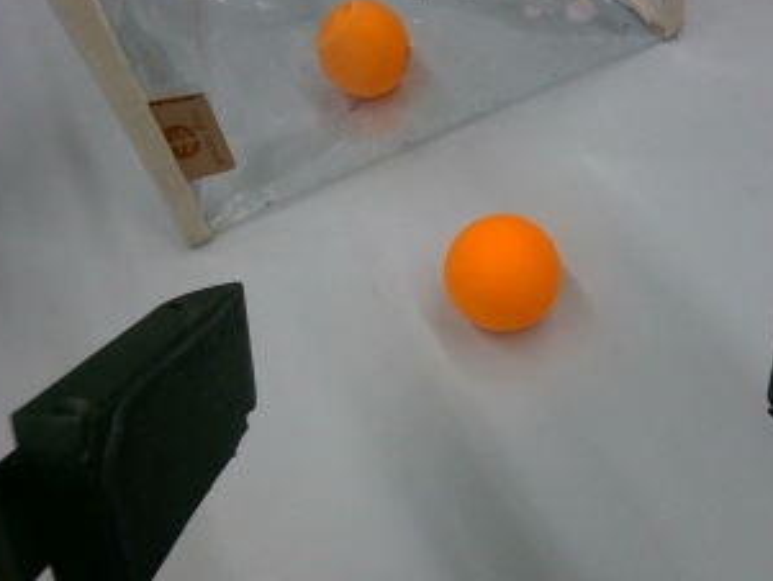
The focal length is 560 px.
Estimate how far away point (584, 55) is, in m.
0.272
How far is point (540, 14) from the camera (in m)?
0.287
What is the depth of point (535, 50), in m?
0.274
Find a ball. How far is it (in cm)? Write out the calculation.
Location: (502, 273)
Edge pixels: (502, 214), (502, 332)
Apparent size = 332 − 214 = 118 px
True size ≈ 3.9 cm
Distance = focal length × true size ÷ apparent size = 560 × 3.9 ÷ 118 = 18.5 cm
